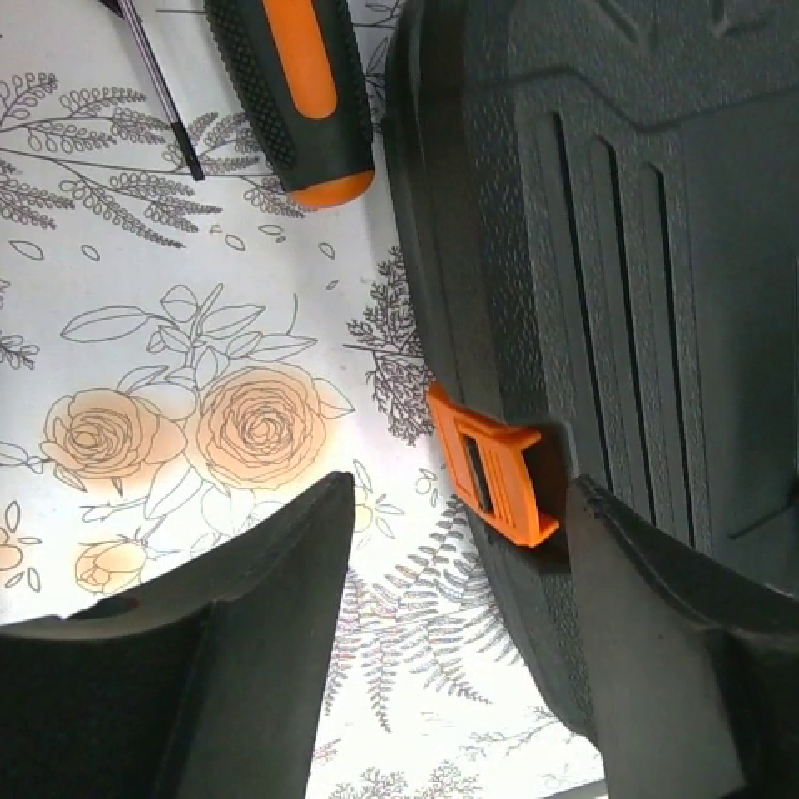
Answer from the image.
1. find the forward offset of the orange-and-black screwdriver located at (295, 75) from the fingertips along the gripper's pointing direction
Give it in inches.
2.6 in
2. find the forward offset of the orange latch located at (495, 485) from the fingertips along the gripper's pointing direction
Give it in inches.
0.4 in
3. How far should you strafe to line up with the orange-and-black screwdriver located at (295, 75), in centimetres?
3.5 cm left
